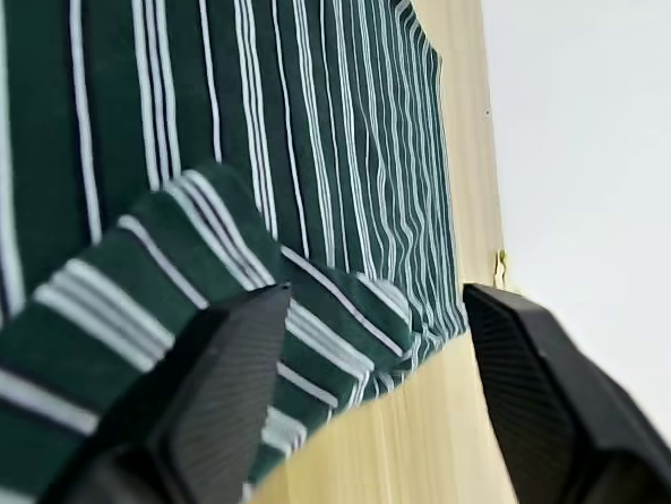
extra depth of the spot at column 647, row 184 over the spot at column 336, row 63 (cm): 30.3
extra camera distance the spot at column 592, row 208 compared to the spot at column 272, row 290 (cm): 50.7
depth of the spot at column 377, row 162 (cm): 29.4
